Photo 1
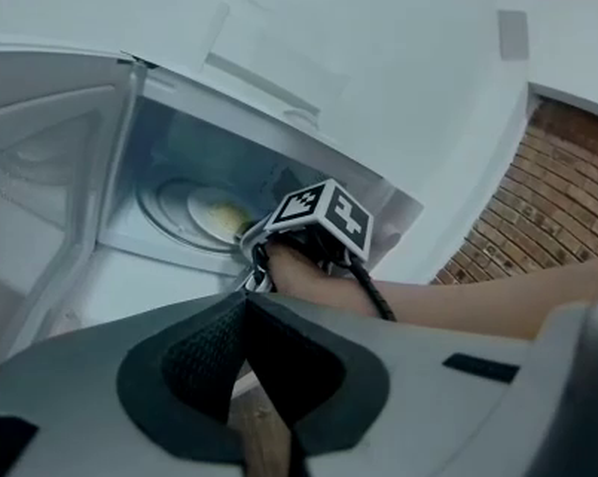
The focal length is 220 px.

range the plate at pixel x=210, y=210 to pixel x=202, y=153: 0.164 meters
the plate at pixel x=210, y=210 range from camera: 0.356 meters
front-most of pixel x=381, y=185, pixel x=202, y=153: pixel x=381, y=185
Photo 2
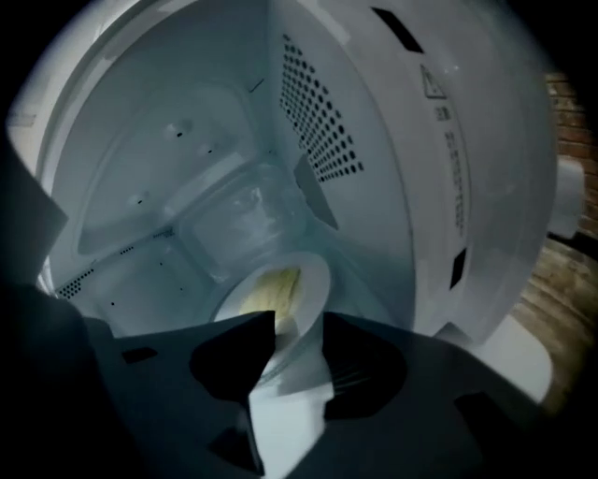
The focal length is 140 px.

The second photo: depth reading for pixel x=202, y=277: 0.274 meters
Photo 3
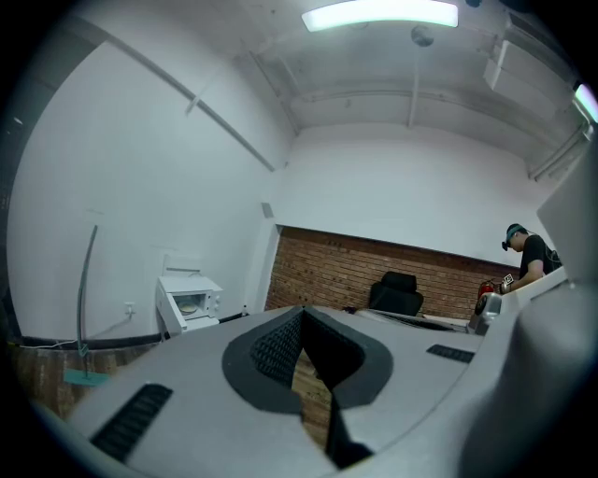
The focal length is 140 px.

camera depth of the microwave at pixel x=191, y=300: 0.968 meters
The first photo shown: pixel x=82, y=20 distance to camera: 0.180 meters
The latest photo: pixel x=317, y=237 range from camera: 1.752 meters
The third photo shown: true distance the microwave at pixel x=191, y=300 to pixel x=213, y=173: 1.135 meters
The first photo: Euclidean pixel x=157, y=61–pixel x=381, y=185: 0.308 meters
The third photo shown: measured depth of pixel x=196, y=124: 0.832 meters
